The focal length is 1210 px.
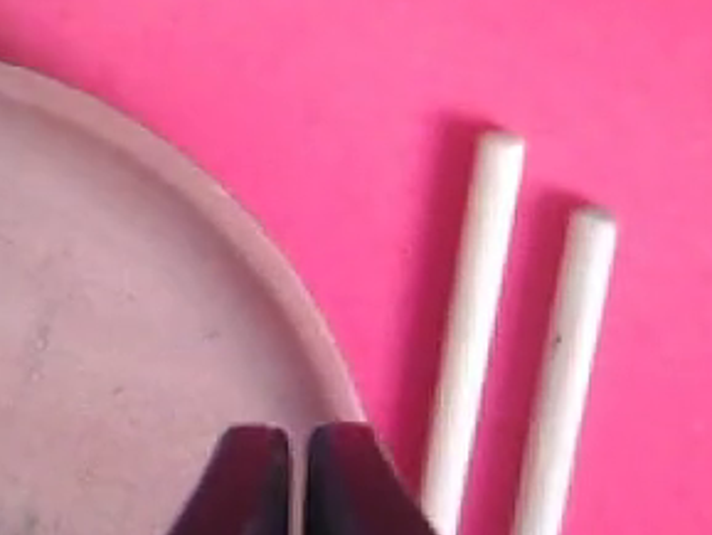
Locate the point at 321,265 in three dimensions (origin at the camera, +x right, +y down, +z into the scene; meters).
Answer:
(-0.005, 0.000, 0.184)

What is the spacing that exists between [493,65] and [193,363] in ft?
0.21

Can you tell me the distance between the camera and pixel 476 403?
18.6cm

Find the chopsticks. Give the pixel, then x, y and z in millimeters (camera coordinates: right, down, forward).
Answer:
(562, 383), at (30, 17, 183)

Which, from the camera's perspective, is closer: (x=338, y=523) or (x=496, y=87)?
(x=338, y=523)

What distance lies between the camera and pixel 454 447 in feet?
0.61

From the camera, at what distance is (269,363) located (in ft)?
0.60

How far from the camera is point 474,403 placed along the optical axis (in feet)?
0.61

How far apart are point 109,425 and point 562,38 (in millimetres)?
89

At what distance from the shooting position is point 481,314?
182 millimetres

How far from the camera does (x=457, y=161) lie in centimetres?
17.9

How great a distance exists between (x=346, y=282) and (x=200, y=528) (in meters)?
0.09

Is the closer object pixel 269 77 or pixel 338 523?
pixel 338 523

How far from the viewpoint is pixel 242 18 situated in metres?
0.18

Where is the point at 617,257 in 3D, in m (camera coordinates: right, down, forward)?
(0.038, -0.002, 0.182)

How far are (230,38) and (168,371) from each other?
0.05 meters

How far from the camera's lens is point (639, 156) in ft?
0.58
